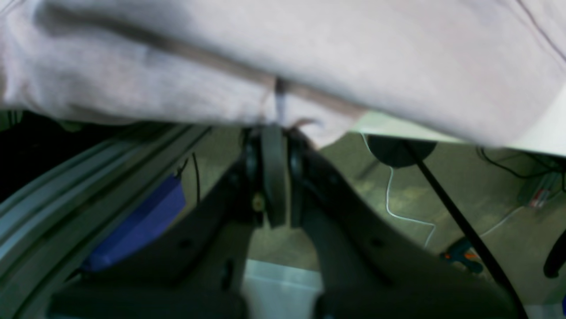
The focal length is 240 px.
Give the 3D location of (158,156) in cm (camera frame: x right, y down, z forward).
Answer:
(-15.7, -0.4, 30.5)

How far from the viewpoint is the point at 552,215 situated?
0.933 m

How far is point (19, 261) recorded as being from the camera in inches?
6.25

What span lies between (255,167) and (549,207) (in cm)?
134.3

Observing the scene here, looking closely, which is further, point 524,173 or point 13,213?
point 524,173

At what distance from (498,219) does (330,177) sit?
1255 millimetres

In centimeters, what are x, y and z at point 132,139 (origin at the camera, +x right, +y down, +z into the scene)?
(-17.9, -2.4, 28.8)

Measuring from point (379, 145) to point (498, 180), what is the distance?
0.470 metres

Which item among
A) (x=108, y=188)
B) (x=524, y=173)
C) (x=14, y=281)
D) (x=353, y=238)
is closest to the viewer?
(x=353, y=238)

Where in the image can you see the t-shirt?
(309, 53)

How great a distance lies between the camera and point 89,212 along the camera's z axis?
0.689 ft

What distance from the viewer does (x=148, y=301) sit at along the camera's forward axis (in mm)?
38

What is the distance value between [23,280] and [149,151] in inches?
6.24

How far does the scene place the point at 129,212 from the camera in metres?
0.257

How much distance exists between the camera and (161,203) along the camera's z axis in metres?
0.288

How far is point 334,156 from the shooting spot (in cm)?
95.5

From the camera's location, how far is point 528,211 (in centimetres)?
93.7

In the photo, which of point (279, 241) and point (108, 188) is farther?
point (279, 241)
